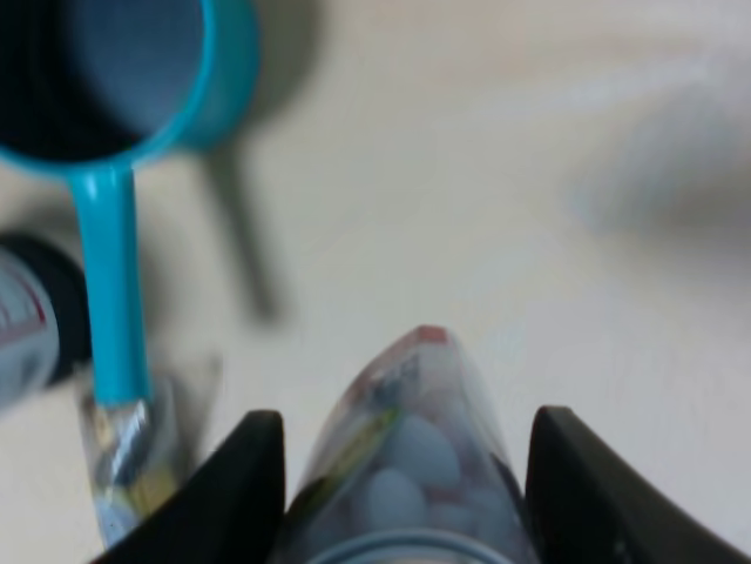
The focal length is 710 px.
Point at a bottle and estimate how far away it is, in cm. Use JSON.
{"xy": [45, 334], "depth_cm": 29.2}
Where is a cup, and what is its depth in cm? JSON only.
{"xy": [115, 82], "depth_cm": 29.8}
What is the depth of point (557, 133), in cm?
28.3
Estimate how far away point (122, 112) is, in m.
0.297
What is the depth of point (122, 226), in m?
0.253
